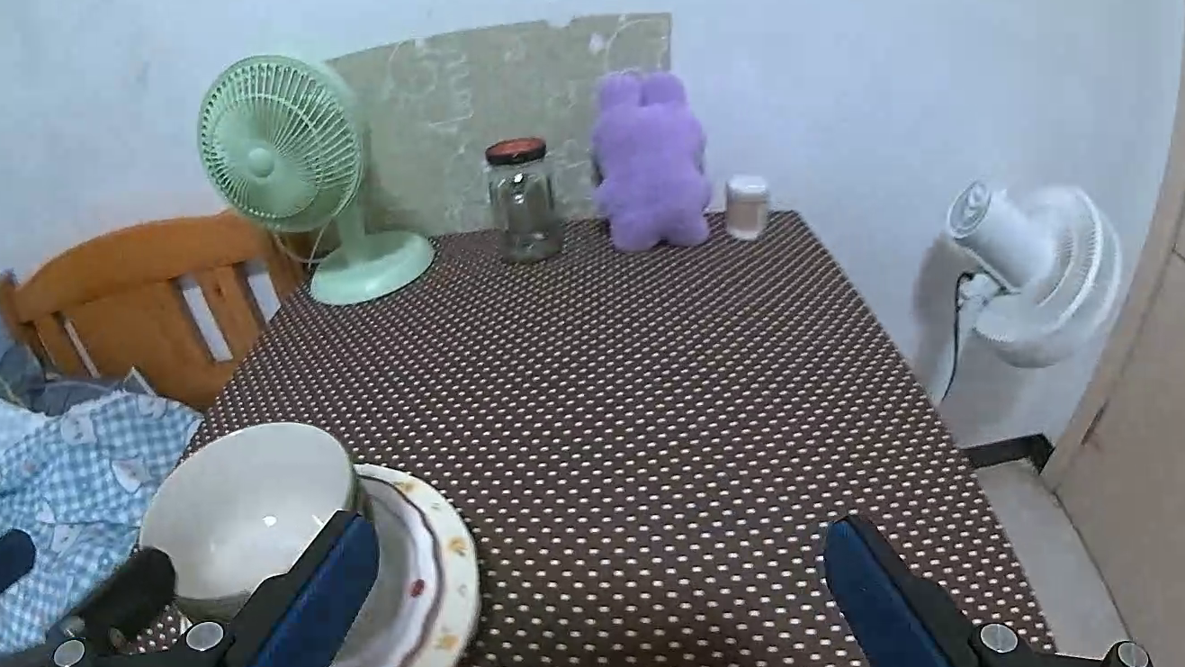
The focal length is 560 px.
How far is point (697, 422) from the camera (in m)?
0.426
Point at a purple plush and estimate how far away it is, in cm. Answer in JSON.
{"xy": [650, 197], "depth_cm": 60.9}
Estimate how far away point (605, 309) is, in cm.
56.1
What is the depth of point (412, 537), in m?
0.299
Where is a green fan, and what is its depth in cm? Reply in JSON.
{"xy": [281, 128], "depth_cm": 44.6}
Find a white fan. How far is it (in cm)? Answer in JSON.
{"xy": [1045, 291], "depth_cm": 56.0}
